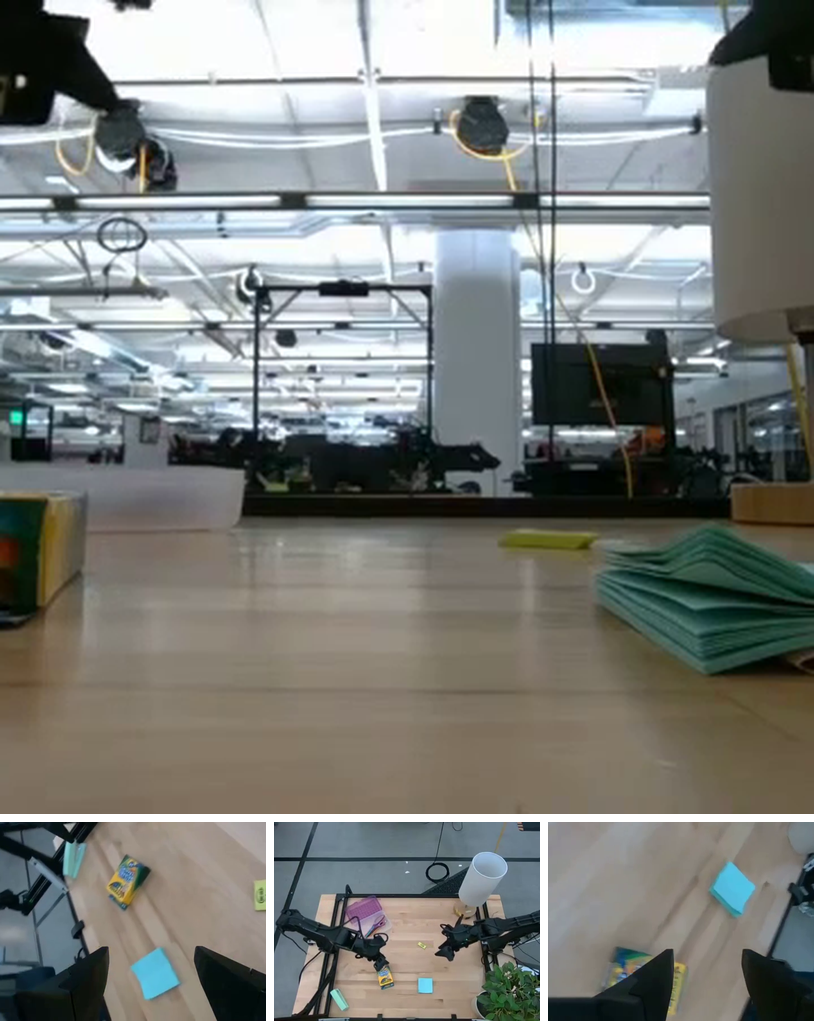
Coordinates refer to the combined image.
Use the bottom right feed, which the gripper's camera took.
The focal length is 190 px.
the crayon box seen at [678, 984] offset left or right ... left: 1 in
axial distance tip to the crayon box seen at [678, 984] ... 5 in
